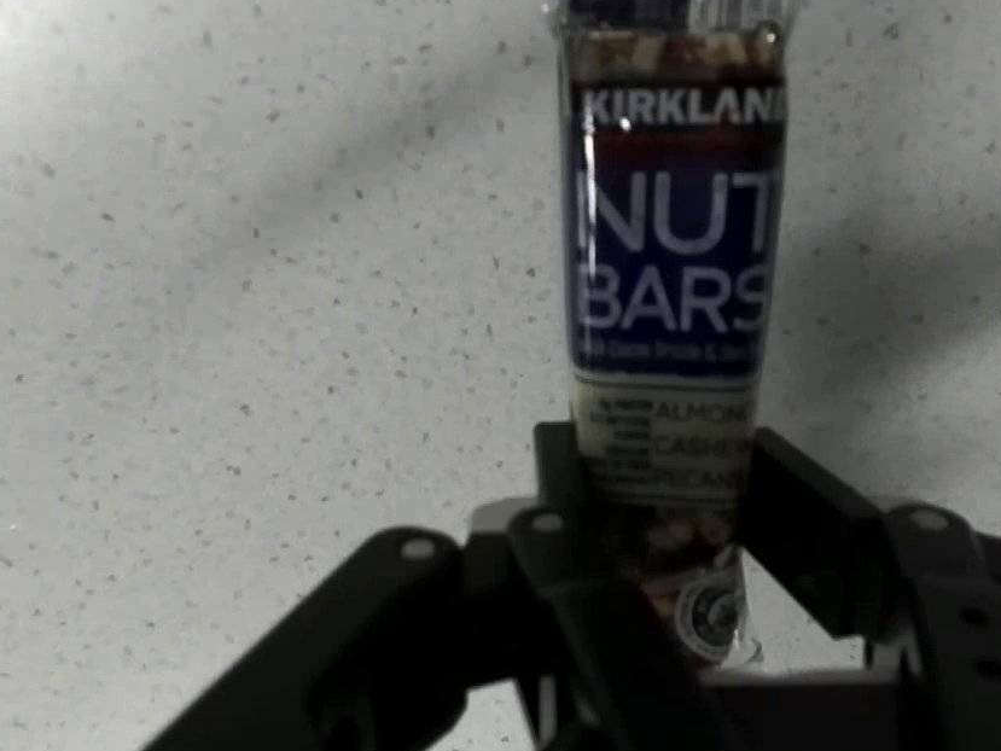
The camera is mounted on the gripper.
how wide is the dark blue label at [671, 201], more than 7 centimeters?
Nope.

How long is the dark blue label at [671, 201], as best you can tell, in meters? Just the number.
0.043

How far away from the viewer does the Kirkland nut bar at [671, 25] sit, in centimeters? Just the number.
11.9

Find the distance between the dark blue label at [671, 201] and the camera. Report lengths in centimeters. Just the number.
12.6

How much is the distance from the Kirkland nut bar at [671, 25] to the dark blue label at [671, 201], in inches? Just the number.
0.9

